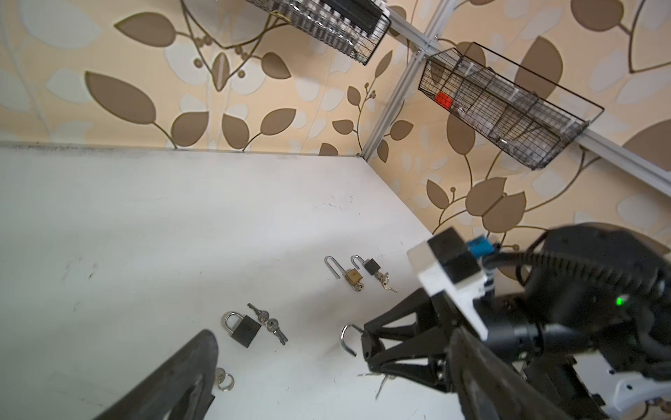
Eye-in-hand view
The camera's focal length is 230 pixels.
how long the padlock at (x=243, y=334) in real life
Answer in a sentence.
=> The estimated length of the padlock at (x=243, y=334) is 53mm.
How far off is the padlock at (x=243, y=334) from whoever took this picture? Answer in a sentence.
=> Along the camera's viewing axis, the padlock at (x=243, y=334) is 328mm out.
Estimate the distance between the camera and the key at (x=262, y=314). Answer in a sentence.
=> The picture puts the key at (x=262, y=314) at a depth of 366mm.
